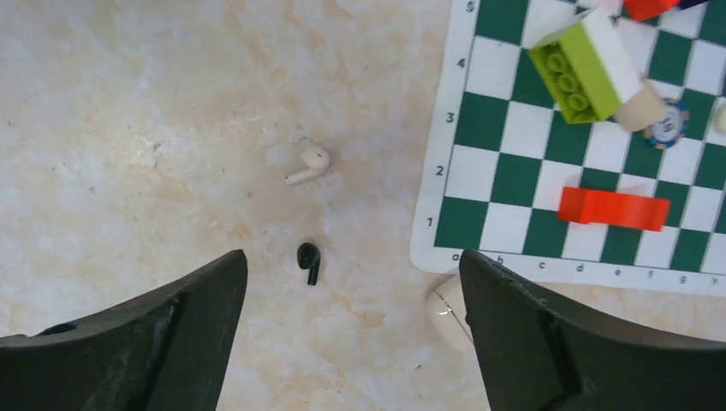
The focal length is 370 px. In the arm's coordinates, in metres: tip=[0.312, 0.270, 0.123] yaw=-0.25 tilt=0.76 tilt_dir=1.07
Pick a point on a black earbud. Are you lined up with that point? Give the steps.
Black earbud: pixel (308, 253)
Going straight down, the gripper lands at: (320, 217)
Offset right in the image ~ -0.008 m
Offset up in the image ~ -0.024 m
Image right, in the arm's axes = (cos(yaw), sin(yaw)) = (cos(-0.25), sin(-0.25)) = (0.969, -0.247)
Image up, in the arm's axes = (-sin(yaw), cos(yaw)) = (0.247, 0.969)
Move = offset right * image right + offset up * image up = -0.008 * (0.969, -0.247) + (-0.024) * (0.247, 0.969) = (-0.014, -0.021) m
Goal = tip + move = (0.312, 0.270) + (-0.014, -0.021) = (0.298, 0.249) m
Length of the move = sqrt((-0.014)**2 + (-0.021)**2) = 0.025 m
Lined up (within 0.02 m)? 0.025 >= 0.02, so no
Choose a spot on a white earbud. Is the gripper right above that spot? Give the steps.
White earbud: pixel (316, 158)
Going straight down, the gripper lands at: (320, 217)
Offset right in the image ~ -0.004 m
Offset up in the image ~ 0.039 m
Image right, in the arm's axes = (cos(yaw), sin(yaw)) = (cos(-0.25), sin(-0.25)) = (0.969, -0.247)
Image up, in the arm's axes = (-sin(yaw), cos(yaw)) = (0.247, 0.969)
Move = offset right * image right + offset up * image up = -0.004 * (0.969, -0.247) + 0.039 * (0.247, 0.969) = (0.006, 0.039) m
Goal = tip + move = (0.312, 0.270) + (0.006, 0.039) = (0.318, 0.309) m
Length of the move = sqrt(0.006**2 + 0.039**2) = 0.039 m
Lined up (within 0.02 m)? 0.039 >= 0.02, so no
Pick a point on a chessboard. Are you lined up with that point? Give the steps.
Chessboard: pixel (508, 154)
Going straight down, the gripper lands at: (320, 217)
Offset right in the image ~ 0.138 m
Offset up in the image ~ 0.043 m
Image right, in the arm's axes = (cos(yaw), sin(yaw)) = (cos(-0.25), sin(-0.25)) = (0.969, -0.247)
Image up, in the arm's axes = (-sin(yaw), cos(yaw)) = (0.247, 0.969)
Move = offset right * image right + offset up * image up = 0.138 * (0.969, -0.247) + 0.043 * (0.247, 0.969) = (0.144, 0.008) m
Goal = tip + move = (0.312, 0.270) + (0.144, 0.008) = (0.456, 0.278) m
Length of the move = sqrt(0.144**2 + 0.008**2) = 0.144 m
Lined up (within 0.02 m)? 0.144 >= 0.02, so no
